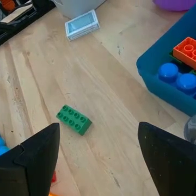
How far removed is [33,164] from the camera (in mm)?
61

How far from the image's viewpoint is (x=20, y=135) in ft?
1.195

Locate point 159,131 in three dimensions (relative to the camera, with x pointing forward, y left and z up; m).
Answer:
(0.091, -0.031, -0.017)

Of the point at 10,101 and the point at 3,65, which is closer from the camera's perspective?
the point at 10,101

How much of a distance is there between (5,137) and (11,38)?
39.4cm

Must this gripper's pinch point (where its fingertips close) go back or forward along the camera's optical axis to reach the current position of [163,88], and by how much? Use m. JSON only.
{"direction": "forward", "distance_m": 0.158}

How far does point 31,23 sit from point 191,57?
1.760 ft

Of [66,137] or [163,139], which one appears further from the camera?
[66,137]

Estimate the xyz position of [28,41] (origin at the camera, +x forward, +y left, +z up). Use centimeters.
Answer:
(55.4, 22.9, 18.4)

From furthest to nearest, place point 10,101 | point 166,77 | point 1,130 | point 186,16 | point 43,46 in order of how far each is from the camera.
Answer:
point 43,46 → point 10,101 → point 1,130 → point 186,16 → point 166,77

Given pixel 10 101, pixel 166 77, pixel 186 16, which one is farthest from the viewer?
pixel 10 101

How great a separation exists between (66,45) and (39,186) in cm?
44.6

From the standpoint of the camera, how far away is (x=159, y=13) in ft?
1.372

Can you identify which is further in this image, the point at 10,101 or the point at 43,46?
the point at 43,46

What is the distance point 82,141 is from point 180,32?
10.02 inches

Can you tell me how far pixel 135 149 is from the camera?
0.279 metres

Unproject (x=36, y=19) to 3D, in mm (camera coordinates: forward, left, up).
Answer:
(608, 219, 281)

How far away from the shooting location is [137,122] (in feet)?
0.985

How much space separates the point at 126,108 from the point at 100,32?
0.234m

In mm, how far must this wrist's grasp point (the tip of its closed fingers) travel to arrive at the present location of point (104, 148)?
197

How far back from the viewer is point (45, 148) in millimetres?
74

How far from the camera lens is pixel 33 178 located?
62 millimetres

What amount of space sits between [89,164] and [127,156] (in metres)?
0.064

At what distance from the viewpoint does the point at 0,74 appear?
1.671 ft

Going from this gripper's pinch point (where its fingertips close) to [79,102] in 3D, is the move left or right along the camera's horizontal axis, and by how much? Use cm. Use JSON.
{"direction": "left", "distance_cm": 3.8}

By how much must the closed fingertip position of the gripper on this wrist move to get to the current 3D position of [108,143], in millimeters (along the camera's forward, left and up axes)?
(187, -16, -58)

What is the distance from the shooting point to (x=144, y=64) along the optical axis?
11.62 inches
